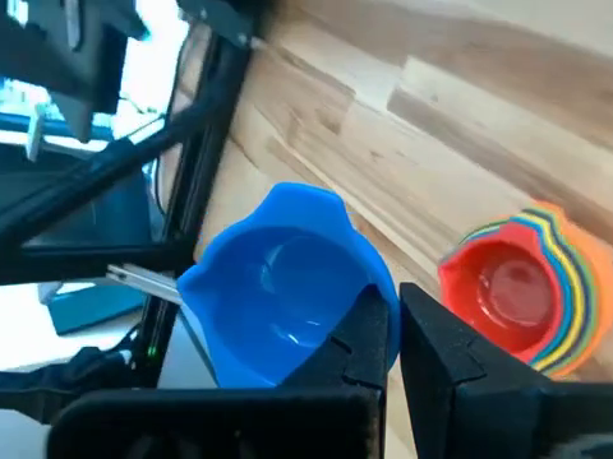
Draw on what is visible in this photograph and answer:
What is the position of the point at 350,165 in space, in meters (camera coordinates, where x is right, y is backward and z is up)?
(0.040, -0.368, 0.058)

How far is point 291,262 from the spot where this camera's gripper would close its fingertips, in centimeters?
3.1

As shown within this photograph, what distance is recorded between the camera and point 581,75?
22.2 centimetres

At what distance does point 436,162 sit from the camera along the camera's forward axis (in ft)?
0.983

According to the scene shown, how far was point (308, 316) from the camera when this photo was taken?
0.121 m

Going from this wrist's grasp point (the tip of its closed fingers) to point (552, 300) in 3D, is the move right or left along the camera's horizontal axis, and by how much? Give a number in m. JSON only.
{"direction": "right", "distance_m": 0.095}

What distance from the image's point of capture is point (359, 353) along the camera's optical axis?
0.220 feet

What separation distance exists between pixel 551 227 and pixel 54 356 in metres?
3.223

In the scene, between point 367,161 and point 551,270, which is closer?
point 551,270

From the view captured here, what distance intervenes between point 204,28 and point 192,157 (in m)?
0.173

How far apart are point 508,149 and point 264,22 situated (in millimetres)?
329

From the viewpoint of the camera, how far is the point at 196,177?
0.562 meters

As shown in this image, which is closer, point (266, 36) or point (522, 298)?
point (522, 298)

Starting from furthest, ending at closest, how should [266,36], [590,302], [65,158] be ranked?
[65,158]
[266,36]
[590,302]

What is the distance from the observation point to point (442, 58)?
294 mm

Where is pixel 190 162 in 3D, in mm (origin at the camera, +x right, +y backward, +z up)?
(-152, -571, 89)

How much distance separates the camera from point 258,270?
121 mm

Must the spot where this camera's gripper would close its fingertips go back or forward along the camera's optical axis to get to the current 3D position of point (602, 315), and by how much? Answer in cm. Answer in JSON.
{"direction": "forward", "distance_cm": 7.0}

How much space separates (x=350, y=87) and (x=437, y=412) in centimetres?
34.0

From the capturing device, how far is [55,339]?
2.891 m

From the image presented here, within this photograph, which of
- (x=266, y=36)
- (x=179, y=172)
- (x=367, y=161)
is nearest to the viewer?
(x=367, y=161)

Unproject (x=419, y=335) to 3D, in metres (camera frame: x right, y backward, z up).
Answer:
(0.021, -0.075, -0.020)

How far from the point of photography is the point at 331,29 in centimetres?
38.4

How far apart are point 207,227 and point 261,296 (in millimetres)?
475

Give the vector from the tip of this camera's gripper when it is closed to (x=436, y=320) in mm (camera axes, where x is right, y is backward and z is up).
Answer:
(2, 28, 1)

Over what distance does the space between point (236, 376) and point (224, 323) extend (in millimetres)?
15

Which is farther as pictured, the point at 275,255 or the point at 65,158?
the point at 65,158
